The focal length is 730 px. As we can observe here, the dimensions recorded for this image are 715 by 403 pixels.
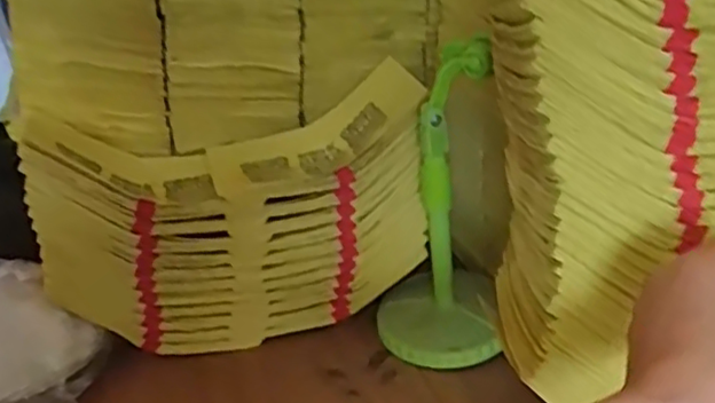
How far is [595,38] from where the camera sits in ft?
1.323

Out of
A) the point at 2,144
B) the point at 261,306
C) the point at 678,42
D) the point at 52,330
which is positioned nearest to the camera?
the point at 678,42

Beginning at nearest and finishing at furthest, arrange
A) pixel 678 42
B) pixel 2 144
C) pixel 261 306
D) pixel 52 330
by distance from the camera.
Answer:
1. pixel 678 42
2. pixel 52 330
3. pixel 261 306
4. pixel 2 144

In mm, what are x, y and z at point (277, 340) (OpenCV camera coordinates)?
(-72, 126, 664)

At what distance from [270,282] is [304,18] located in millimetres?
257

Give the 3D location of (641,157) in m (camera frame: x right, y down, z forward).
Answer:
(0.165, -0.026, 0.426)

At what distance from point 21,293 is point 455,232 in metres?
0.403

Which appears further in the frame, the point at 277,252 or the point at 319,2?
the point at 319,2

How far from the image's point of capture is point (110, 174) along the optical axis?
66.3 centimetres

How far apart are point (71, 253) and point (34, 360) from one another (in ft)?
0.285

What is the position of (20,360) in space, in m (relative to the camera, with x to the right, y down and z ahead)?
(-0.253, 0.119, 0.550)

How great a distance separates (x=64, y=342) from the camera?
1.910ft

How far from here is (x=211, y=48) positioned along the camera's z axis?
0.689 meters

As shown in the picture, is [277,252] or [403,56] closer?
[277,252]

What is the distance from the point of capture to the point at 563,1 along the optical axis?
0.397 m

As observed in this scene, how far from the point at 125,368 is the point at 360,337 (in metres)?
0.202

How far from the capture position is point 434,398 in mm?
604

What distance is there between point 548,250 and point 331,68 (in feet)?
1.178

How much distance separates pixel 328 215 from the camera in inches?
24.68

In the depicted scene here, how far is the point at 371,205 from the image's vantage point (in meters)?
0.634

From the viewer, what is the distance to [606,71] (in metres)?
0.410

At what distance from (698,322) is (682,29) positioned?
0.546ft

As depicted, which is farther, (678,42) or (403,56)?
(403,56)
